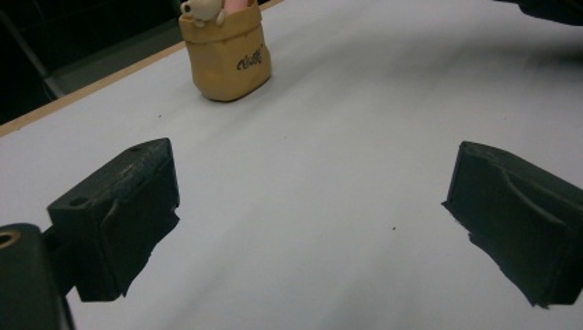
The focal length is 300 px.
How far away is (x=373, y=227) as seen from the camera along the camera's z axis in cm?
16.9

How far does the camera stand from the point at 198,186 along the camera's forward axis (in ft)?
0.708

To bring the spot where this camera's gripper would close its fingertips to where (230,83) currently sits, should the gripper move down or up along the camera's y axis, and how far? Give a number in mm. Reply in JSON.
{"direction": "up", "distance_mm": 81}

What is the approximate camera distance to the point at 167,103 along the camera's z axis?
323 mm

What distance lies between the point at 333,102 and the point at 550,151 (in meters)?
0.160

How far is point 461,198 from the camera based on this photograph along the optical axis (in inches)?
3.31

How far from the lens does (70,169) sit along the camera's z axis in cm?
25.6

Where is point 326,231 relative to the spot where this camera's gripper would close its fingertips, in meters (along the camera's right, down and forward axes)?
(0.010, 0.036, 0.060)

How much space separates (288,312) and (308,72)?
0.831 feet

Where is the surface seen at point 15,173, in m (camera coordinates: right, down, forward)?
(-0.246, 0.008, 0.264)

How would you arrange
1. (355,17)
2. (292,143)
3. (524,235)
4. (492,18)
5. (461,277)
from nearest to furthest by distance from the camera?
(524,235) → (461,277) → (292,143) → (492,18) → (355,17)

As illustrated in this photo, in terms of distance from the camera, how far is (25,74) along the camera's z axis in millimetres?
1245

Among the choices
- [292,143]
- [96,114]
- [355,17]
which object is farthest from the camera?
[355,17]

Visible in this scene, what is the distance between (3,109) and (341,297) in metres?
1.680

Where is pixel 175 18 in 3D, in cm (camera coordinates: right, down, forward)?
(-65.4, -82.6, 166.9)

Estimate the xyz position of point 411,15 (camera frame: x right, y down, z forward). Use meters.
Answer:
(0.165, -0.205, 0.407)

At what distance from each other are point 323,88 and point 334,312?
214 millimetres

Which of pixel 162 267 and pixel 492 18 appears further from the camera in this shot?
pixel 492 18

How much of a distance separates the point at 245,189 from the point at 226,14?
0.516 ft

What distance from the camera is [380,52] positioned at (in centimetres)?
33.6

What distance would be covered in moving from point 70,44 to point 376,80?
1656mm

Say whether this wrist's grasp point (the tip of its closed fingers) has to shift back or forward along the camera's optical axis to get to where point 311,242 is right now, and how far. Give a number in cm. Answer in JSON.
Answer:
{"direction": "forward", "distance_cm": 5.6}

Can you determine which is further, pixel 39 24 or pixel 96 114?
pixel 39 24

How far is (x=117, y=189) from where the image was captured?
70mm

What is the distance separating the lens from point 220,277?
0.159 m

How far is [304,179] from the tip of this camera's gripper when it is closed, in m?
0.094

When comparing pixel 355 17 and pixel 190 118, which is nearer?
pixel 190 118
